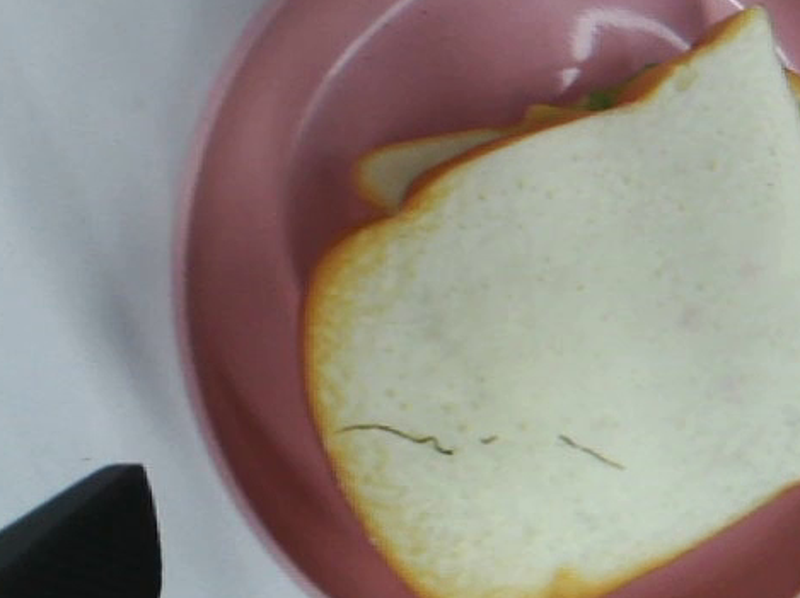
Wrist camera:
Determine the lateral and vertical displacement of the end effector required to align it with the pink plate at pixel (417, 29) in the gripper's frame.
0.017 m to the left, 0.060 m up

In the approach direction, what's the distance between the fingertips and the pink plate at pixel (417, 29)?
roughly 0.121 m

